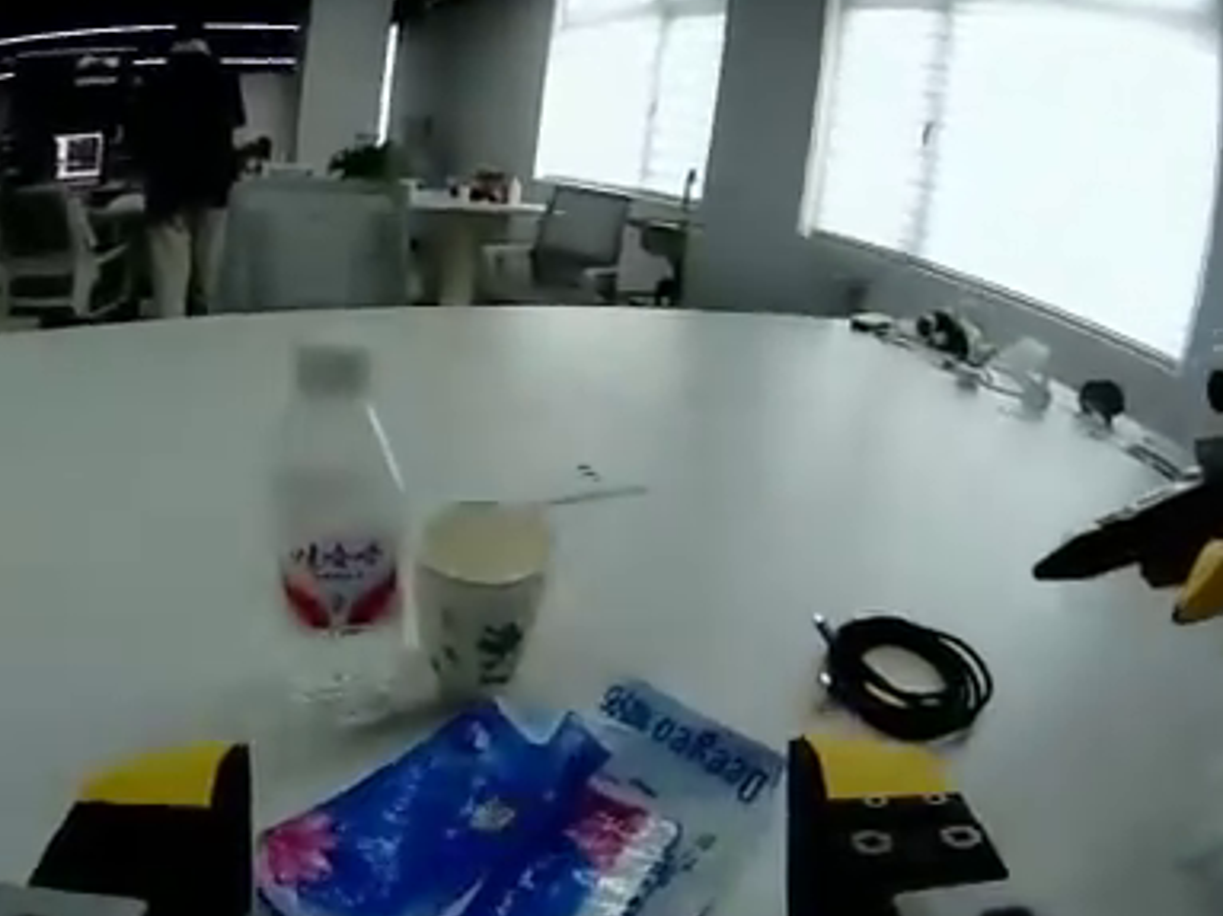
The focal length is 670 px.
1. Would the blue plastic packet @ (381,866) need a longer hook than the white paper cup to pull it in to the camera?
no
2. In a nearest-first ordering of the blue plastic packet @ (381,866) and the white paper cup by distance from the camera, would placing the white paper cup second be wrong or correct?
correct
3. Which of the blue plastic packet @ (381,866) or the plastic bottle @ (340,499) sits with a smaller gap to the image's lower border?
the blue plastic packet
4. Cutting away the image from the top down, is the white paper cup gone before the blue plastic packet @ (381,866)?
yes
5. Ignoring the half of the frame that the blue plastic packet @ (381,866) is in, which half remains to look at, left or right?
right
